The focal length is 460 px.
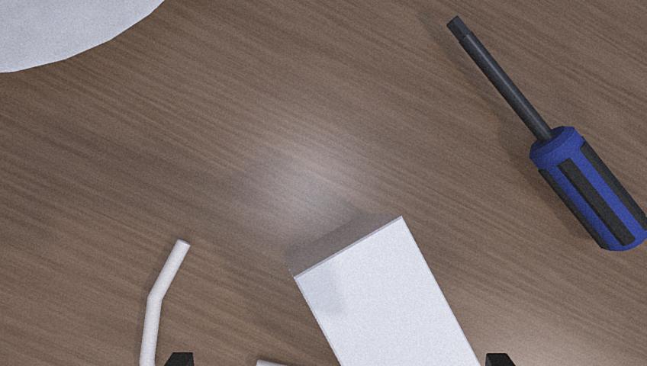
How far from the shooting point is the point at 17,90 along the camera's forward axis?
0.20 m

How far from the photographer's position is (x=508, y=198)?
0.752 ft

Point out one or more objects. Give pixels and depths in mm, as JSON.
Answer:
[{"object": "screwdriver", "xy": [566, 162], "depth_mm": 209}, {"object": "block", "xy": [378, 296], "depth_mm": 160}]

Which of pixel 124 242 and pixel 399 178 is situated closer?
pixel 124 242

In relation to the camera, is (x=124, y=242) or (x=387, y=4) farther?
(x=387, y=4)

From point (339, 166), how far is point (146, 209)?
89 millimetres

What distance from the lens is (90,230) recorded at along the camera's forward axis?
19.8 cm

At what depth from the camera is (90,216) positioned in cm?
19.9

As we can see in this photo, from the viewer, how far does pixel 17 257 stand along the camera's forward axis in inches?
7.62

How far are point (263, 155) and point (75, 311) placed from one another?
105 millimetres

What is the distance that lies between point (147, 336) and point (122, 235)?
0.147 feet

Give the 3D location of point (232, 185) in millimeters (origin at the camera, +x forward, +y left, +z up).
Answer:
(208, 41, -1)

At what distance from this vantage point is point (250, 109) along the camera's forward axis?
0.693 feet

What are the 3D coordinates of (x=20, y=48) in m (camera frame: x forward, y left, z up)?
(0.180, 0.119, 0.053)

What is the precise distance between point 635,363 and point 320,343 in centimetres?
16.5

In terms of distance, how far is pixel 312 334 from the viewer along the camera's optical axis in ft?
0.69

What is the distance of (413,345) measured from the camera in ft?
0.53

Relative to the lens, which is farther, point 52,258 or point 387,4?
point 387,4
